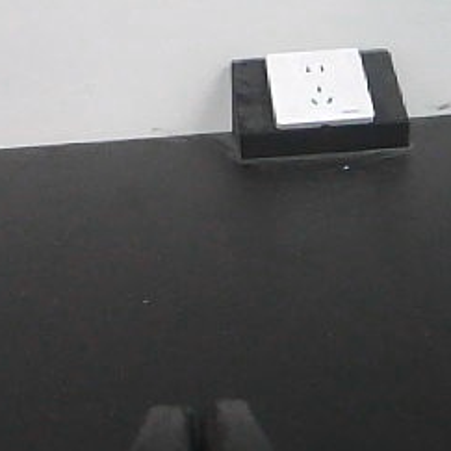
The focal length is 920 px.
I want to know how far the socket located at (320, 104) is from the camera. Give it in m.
In this image, the depth of the socket located at (320, 104) is roughly 0.786 m.
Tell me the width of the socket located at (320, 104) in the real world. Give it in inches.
Side to side, the width of the socket located at (320, 104) is about 3.3 in.
